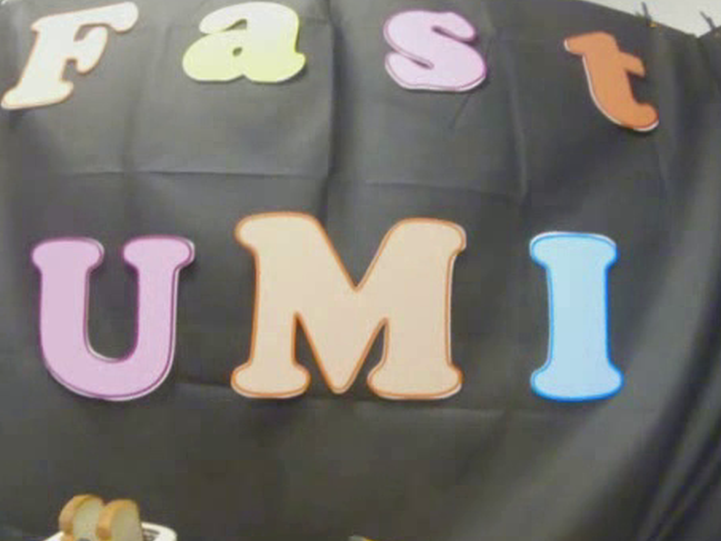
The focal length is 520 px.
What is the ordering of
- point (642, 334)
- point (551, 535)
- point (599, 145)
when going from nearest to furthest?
1. point (551, 535)
2. point (642, 334)
3. point (599, 145)

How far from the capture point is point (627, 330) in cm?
78.4

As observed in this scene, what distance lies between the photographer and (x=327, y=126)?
855 millimetres

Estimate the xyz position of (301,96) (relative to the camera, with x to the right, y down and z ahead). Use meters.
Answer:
(-0.087, -0.353, 0.871)

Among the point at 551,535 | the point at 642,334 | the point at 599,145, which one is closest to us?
the point at 551,535

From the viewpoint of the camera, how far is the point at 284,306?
773 mm

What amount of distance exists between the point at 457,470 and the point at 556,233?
452 millimetres

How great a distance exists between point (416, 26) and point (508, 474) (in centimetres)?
92.6

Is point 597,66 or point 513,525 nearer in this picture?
point 513,525

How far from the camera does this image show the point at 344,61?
2.934 ft

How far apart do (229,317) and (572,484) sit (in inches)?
24.39

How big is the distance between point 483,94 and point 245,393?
0.717 meters

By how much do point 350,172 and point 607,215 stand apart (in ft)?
1.468

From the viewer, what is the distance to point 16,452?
0.687m

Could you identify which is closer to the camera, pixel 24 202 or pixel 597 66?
pixel 24 202

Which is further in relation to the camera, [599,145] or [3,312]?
[599,145]

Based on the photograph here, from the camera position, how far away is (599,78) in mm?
912

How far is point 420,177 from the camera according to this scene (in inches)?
32.98

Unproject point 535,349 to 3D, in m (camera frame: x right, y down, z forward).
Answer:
(0.276, 0.128, 0.771)

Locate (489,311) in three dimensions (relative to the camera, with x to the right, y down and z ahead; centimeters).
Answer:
(20.0, 6.5, 78.4)

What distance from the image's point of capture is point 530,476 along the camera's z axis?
2.360 feet

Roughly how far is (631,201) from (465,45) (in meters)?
0.443

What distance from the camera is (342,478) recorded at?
0.712m
